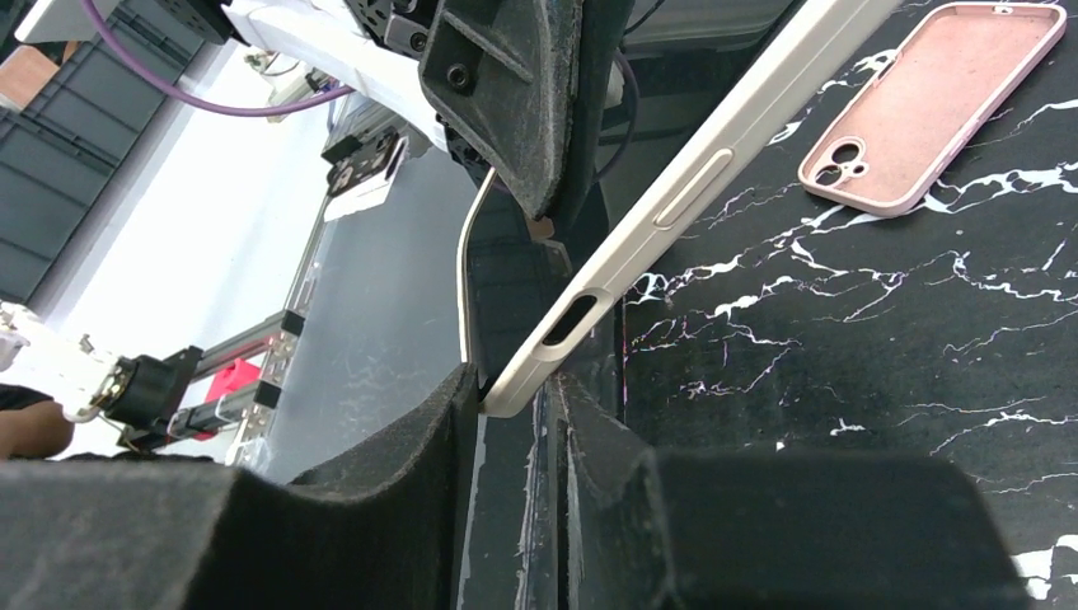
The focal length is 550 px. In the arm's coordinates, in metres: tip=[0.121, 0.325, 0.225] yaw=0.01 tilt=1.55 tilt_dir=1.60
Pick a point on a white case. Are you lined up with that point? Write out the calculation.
White case: at (833, 26)
Going straight down, the gripper lands at: (511, 375)
Offset right in the picture ≈ 0.093 m
Offset up in the picture ≈ -0.004 m
Picture right, in the arm's axes = (cos(yaw), sin(yaw)) = (cos(0.01), sin(0.01)) = (1.000, 0.010)
Picture up, in the arm's axes = (-sin(yaw), cos(yaw)) = (-0.010, 1.000)
Move = offset right · picture right + offset up · picture up = 0.093 · (1.000, 0.010) + (-0.004) · (-0.010, 1.000) = (0.093, -0.003) m
New position = tip + move = (0.121, 0.325) + (0.093, -0.003) = (0.214, 0.322) m
Distance to move = √(0.093² + (-0.003)²) = 0.093 m
Lined up (within 0.02 m)? 0.093 ≥ 0.02, so no
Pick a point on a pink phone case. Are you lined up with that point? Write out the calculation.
Pink phone case: at (978, 43)
Going straight down, the gripper lands at: (511, 375)
Offset right in the picture ≈ 0.207 m
Offset up in the picture ≈ 0.255 m
Picture right, in the arm's axes = (cos(yaw), sin(yaw)) = (cos(0.01), sin(0.01)) = (1.000, 0.010)
Picture up, in the arm's axes = (-sin(yaw), cos(yaw)) = (-0.010, 1.000)
Move = offset right · picture right + offset up · picture up = 0.207 · (1.000, 0.010) + 0.255 · (-0.010, 1.000) = (0.204, 0.257) m
New position = tip + move = (0.121, 0.325) + (0.204, 0.257) = (0.325, 0.582) m
Distance to move = √(0.204² + 0.257²) = 0.328 m
Lined up (within 0.02 m)? 0.328 ≥ 0.02, so no
